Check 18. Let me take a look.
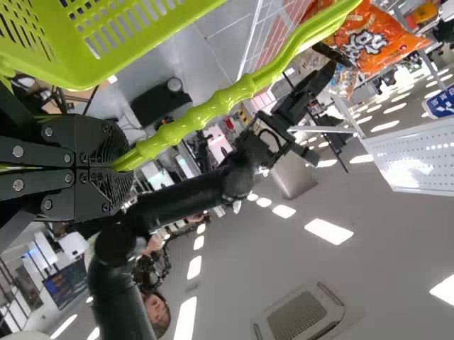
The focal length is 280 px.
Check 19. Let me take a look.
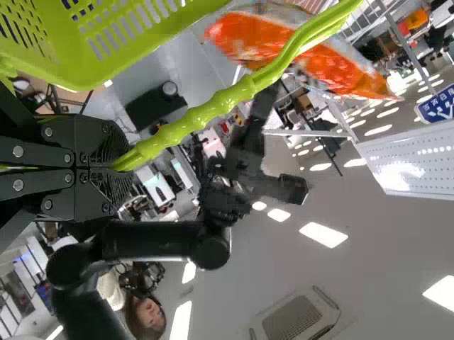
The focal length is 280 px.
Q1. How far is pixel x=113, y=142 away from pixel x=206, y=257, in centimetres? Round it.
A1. ~35 cm

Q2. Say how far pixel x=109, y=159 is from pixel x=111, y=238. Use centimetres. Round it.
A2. roughly 37 cm

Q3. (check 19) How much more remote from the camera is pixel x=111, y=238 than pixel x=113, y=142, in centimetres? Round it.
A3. Close to 31 cm.

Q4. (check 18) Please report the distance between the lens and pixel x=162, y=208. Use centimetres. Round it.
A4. Approximately 55 cm.

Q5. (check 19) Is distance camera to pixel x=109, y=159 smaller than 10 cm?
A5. No.

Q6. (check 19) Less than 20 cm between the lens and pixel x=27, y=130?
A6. Yes.

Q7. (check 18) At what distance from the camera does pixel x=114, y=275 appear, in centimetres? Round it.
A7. Pixel x=114, y=275 sits about 49 cm away.

